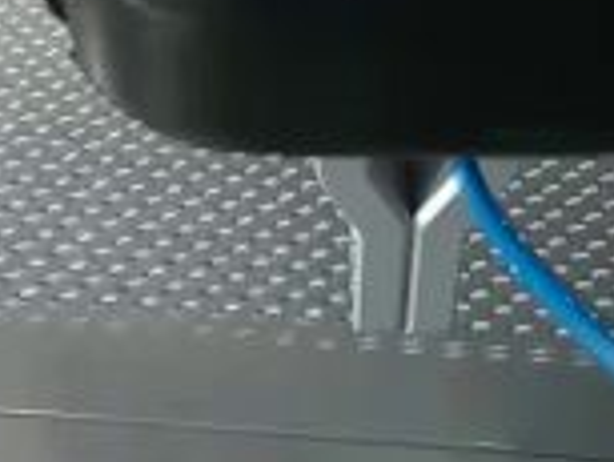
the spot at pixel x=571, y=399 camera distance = 0.55 m
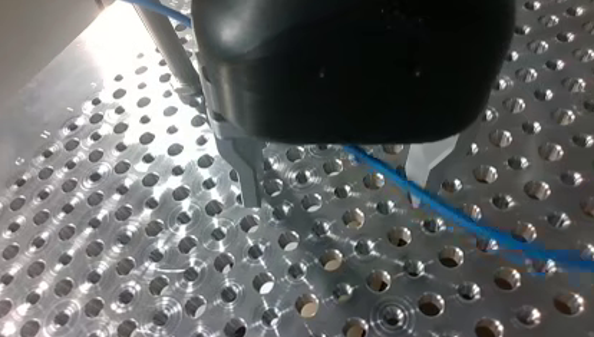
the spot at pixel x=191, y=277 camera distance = 0.18 m
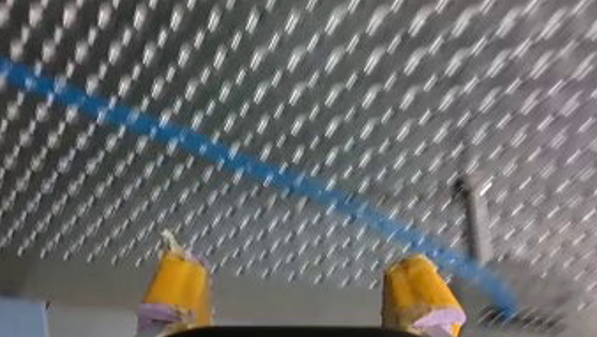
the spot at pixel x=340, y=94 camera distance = 0.29 m
